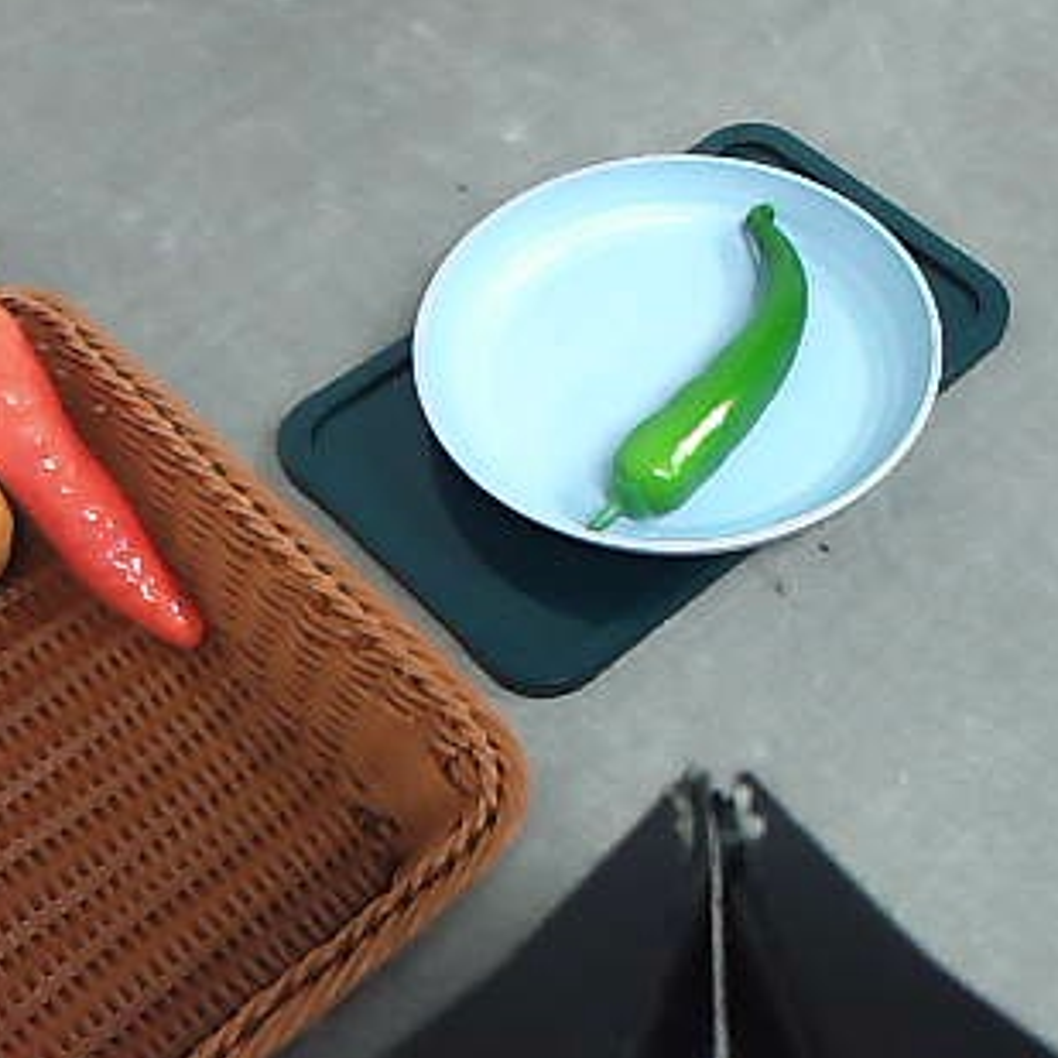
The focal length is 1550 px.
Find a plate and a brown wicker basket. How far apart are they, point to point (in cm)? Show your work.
Plate: at (597, 289), depth ≈ 64.0 cm
Brown wicker basket: at (32, 867), depth ≈ 47.9 cm
Gap across the image ≈ 25.7 cm
Depth gap = 64.0 − 47.9 = 16.1 cm
Straight-line distance = √(gap across the image² + depth gap²) = √(25.7² + 16.1²) = 30.3 cm
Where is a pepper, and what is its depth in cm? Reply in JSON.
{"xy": [679, 443], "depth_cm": 56.8}
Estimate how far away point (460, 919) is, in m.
0.48
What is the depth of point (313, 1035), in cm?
46.2
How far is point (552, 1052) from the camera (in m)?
0.09
